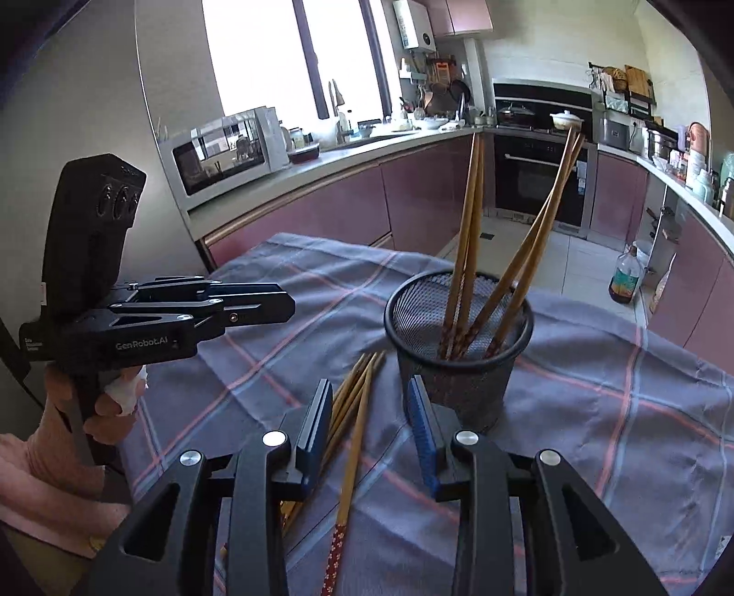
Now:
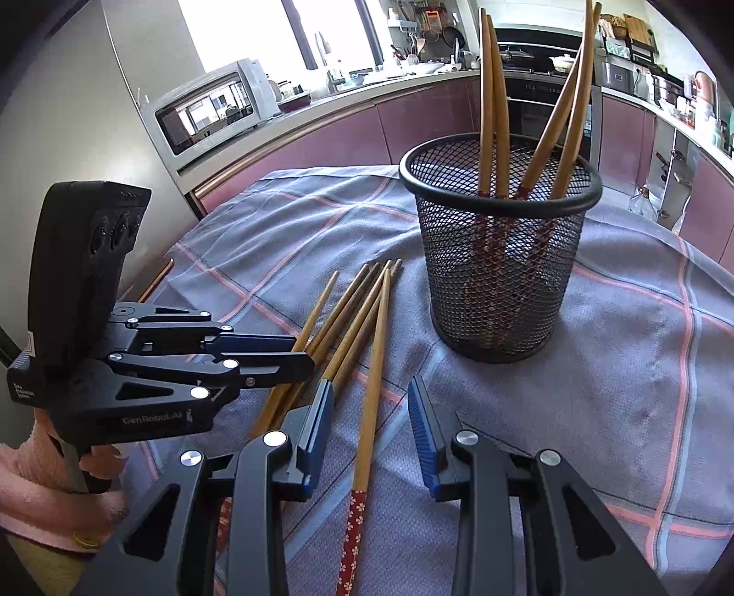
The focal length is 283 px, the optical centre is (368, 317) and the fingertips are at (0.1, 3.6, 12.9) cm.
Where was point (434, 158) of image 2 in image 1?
[412, 295]
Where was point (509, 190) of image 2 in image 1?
[468, 321]
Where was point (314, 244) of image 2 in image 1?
[315, 326]
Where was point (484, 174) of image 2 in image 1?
[450, 309]
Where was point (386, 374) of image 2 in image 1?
[365, 445]
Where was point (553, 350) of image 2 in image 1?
[494, 435]
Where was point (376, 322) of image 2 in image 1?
[360, 405]
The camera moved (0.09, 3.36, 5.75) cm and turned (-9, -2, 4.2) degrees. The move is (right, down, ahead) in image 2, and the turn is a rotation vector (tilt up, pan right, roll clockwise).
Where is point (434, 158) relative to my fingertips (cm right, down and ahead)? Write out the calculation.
In image 1: (412, 295)
Lens distortion: too large to triangulate
Estimated depth ≈ 12.4 cm
Right of the camera ≈ 3.3 cm
Down from the camera ≈ -8.1 cm
Offset = (right, down, depth) − fingertips = (3.3, -8.1, 12.4) − (0.1, 3.6, 12.9) = (3.2, -11.7, -0.5) cm
Between the fingers? no
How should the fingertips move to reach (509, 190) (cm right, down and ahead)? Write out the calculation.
In image 1: (468, 321)
Lens distortion: too large to triangulate
Estimated depth ≈ 12.1 cm
Right of the camera ≈ 7.2 cm
Down from the camera ≈ -6.6 cm
Offset = (right, down, depth) − fingertips = (7.2, -6.6, 12.1) − (0.1, 3.6, 12.9) = (7.1, -10.2, -0.8) cm
Between the fingers? no
